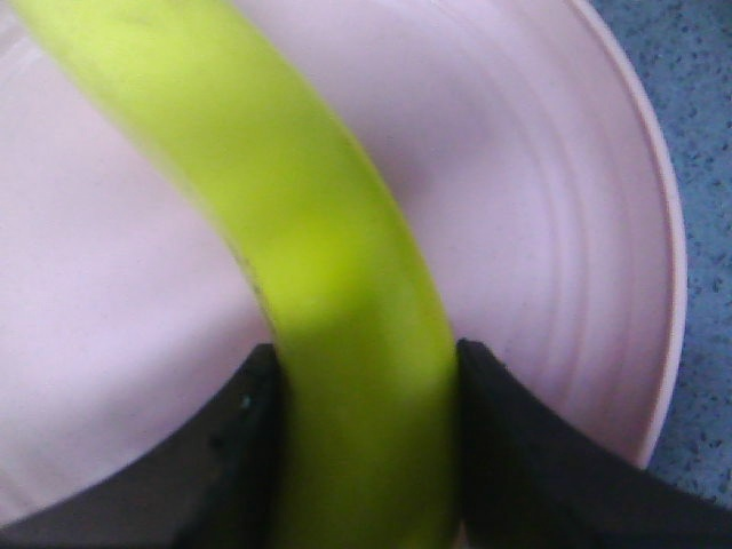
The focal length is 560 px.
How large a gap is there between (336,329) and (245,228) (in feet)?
0.09

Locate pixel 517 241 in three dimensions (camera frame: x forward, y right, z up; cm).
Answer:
(14.1, 3.8, 0.2)

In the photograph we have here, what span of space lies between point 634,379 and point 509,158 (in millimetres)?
60

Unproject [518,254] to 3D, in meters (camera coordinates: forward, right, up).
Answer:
(0.140, 0.038, -0.001)

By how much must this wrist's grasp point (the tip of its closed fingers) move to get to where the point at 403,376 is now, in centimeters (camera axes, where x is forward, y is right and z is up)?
(-1.4, 0.7, 1.0)

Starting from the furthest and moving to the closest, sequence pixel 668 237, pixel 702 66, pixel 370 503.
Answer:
1. pixel 702 66
2. pixel 668 237
3. pixel 370 503

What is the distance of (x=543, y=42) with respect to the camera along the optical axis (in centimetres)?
14.1

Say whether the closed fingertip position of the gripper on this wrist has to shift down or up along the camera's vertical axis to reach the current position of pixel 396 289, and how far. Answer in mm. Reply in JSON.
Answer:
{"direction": "up", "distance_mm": 26}

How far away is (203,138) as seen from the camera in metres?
0.11

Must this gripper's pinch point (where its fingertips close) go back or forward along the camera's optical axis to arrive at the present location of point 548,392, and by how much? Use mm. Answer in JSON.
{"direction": "forward", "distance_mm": 19}

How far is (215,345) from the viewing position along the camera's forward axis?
135 millimetres

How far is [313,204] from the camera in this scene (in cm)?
11.0

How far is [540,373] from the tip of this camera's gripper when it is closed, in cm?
4.7

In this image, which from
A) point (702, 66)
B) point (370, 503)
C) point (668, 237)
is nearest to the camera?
point (370, 503)

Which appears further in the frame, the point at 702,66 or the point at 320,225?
the point at 702,66

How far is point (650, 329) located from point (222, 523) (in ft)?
0.35

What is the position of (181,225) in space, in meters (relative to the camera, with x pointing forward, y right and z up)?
(0.141, -0.046, 0.006)

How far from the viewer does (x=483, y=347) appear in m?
0.12

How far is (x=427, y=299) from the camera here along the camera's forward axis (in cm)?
12.1

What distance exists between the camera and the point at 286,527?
0.175ft

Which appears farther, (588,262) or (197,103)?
(588,262)

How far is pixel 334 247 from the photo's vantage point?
0.11m

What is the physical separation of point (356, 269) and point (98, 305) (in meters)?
0.07

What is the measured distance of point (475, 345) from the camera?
0.12 m

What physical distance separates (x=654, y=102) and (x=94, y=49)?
141 mm

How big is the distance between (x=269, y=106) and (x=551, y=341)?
0.09m
